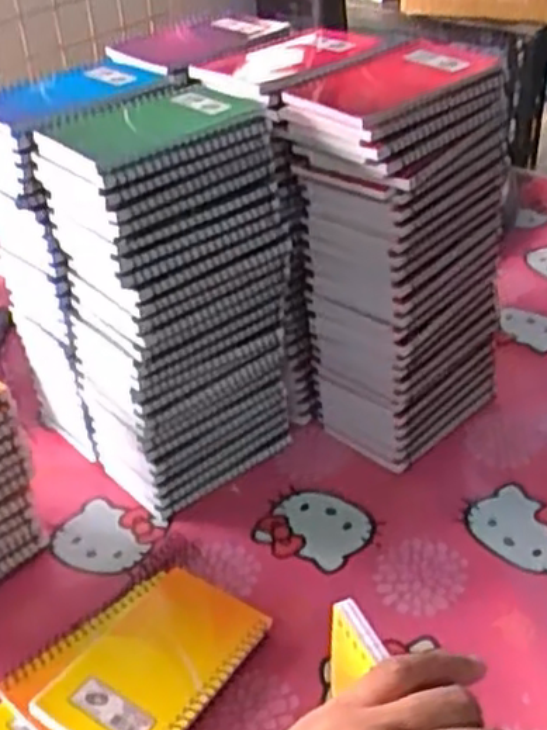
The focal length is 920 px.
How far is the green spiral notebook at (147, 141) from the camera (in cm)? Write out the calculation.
Endpoints: (52, 162), (261, 106)
True size ≈ 14.3 cm
Size in pixels = √((261 - 52)² + (162 - 106)²) = 216 px
Distance from the camera = focal length · true size / size in pixels = 920 · 14.3 / 216 = 60.9 cm
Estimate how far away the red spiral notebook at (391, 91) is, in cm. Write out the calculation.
Endpoints: (282, 100), (498, 59)
True size ≈ 15.1 cm
Size in pixels = √((498 - 282)² + (100 - 59)²) = 220 px
Distance from the camera = focal length · true size / size in pixels = 920 · 15.1 / 220 = 63.1 cm
